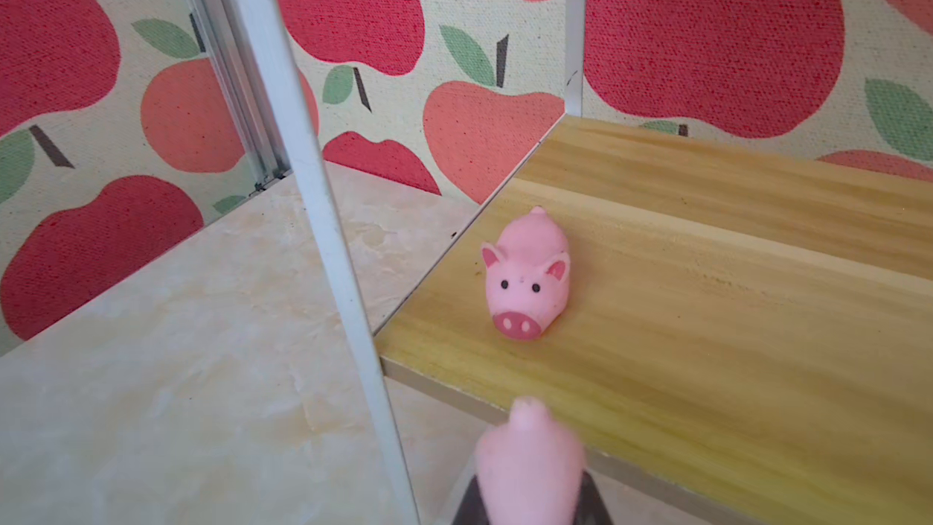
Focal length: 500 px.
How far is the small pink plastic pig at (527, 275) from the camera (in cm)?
17.9
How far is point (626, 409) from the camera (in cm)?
16.1
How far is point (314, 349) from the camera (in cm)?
39.1
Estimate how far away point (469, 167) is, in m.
0.522
